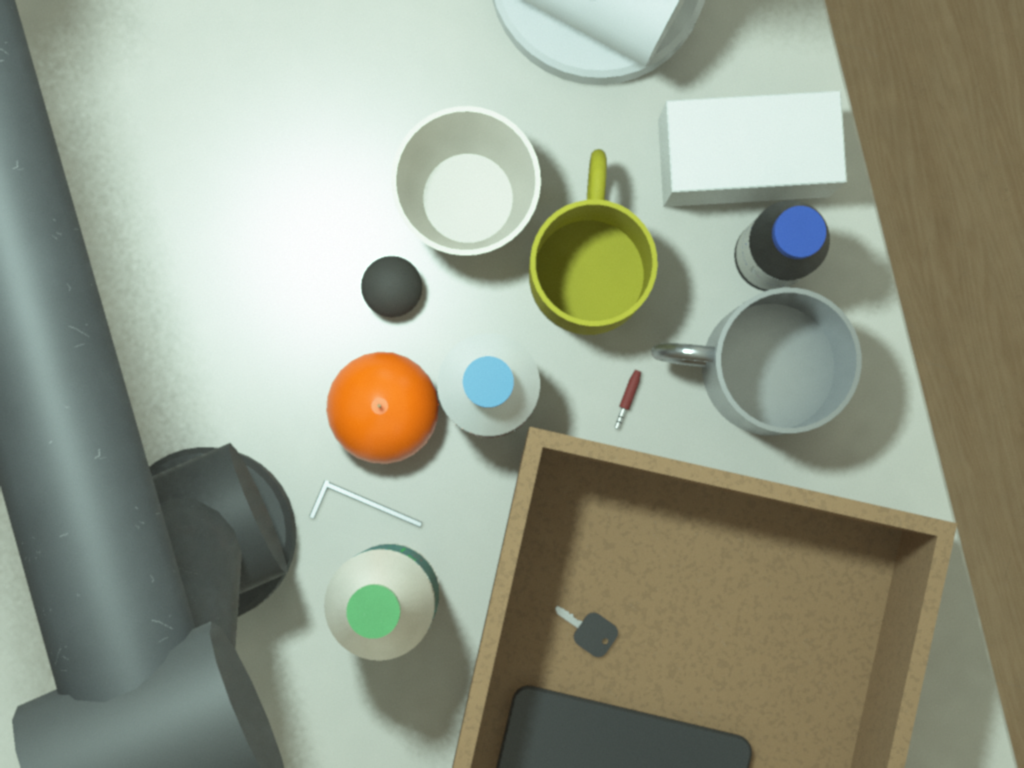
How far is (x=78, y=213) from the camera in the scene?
143.4cm

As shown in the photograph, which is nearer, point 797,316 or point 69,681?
point 69,681

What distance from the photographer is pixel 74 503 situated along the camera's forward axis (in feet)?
3.101

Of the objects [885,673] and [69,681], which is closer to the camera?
[69,681]

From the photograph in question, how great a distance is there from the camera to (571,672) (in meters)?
1.420

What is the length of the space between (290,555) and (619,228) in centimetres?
29.8

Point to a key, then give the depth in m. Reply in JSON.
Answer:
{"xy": [591, 632], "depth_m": 1.418}

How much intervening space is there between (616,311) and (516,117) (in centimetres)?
14.3

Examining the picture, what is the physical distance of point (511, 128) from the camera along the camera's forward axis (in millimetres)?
1346

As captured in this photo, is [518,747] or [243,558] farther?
[518,747]

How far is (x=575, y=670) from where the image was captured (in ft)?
4.660

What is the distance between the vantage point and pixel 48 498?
0.946 m

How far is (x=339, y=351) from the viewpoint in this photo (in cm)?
143.1

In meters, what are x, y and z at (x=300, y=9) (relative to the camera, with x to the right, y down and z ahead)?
(-0.138, -0.244, 1.440)

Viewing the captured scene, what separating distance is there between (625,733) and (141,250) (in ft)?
1.449

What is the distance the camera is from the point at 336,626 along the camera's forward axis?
128.0cm

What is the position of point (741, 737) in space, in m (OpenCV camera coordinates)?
(0.147, 0.226, 1.412)

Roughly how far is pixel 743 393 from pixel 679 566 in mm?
119
